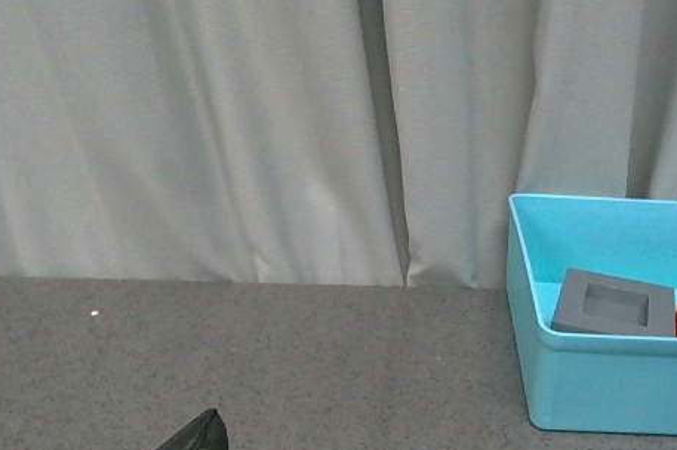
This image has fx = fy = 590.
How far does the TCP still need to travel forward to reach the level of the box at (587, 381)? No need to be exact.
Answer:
Around 27 centimetres
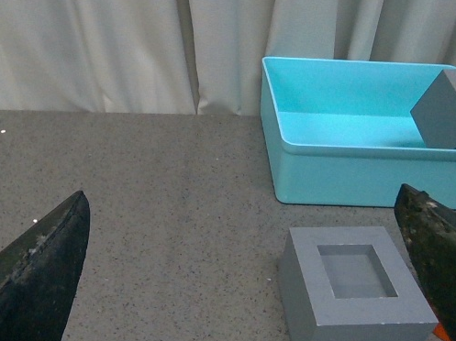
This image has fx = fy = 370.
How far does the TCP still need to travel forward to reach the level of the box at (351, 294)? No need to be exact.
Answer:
Around 11 centimetres
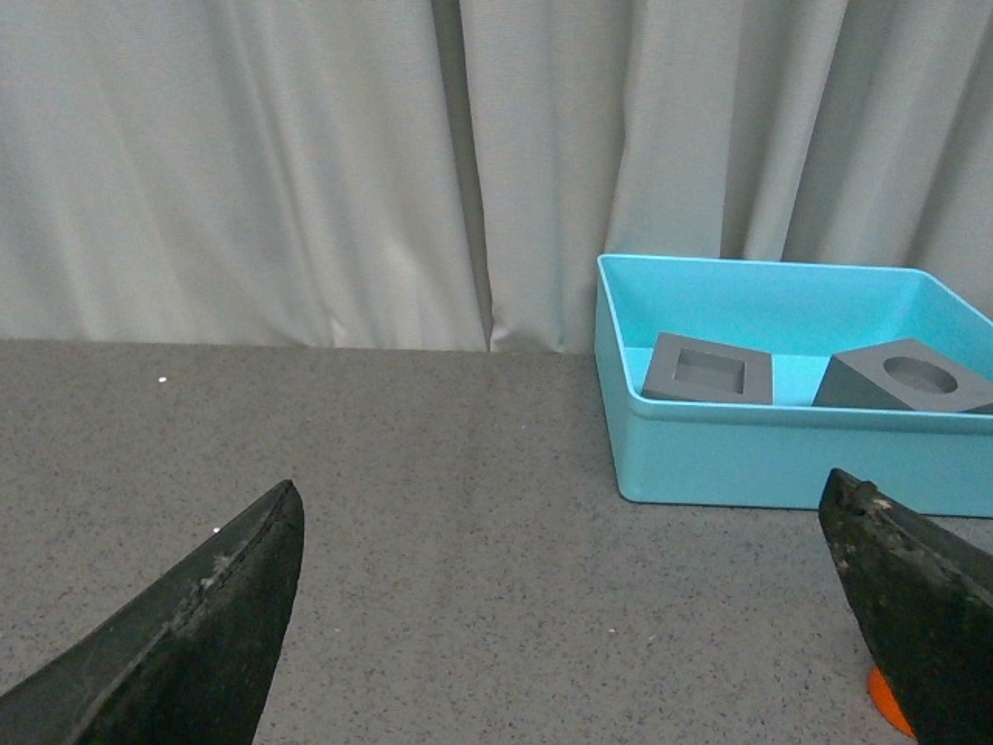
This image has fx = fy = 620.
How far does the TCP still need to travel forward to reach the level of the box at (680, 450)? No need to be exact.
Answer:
Around 27 centimetres
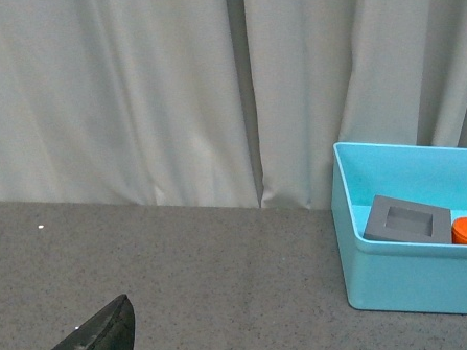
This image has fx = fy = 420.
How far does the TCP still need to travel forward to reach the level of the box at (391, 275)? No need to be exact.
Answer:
Around 27 centimetres
